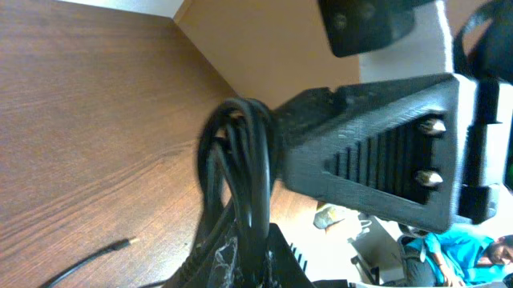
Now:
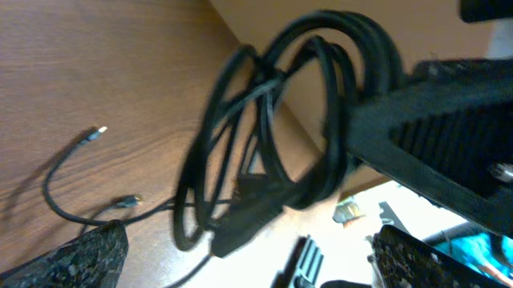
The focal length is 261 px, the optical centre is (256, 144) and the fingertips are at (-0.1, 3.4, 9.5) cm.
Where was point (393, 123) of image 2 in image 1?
[326, 156]
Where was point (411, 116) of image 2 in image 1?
[340, 146]
